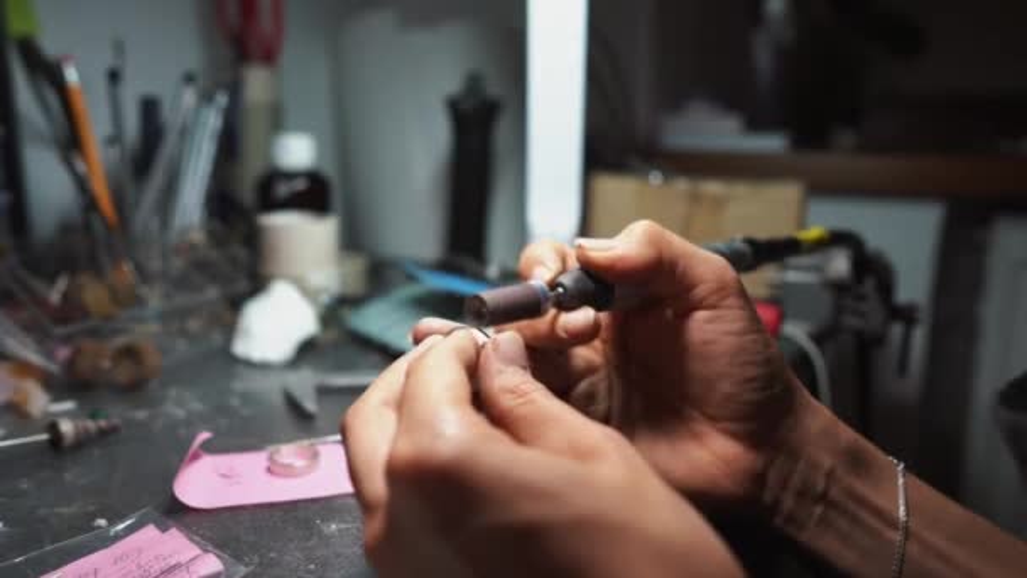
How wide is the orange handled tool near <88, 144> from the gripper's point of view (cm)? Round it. 1
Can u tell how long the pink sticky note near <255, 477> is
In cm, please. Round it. 8
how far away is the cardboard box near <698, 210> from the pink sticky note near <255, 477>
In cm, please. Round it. 35
